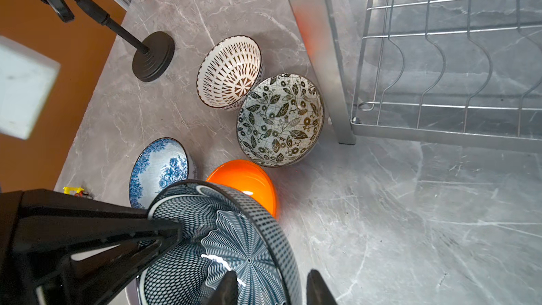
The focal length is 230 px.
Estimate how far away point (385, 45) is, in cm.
31.4
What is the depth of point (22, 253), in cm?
9.3
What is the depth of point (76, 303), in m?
0.122
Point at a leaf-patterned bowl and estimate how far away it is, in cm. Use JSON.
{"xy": [281, 119], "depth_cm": 33.3}
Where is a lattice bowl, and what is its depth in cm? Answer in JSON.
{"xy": [229, 71], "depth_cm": 38.8}
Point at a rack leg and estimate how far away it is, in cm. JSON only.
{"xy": [327, 57], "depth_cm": 15.7}
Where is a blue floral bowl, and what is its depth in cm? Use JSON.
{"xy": [160, 168], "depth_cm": 39.0}
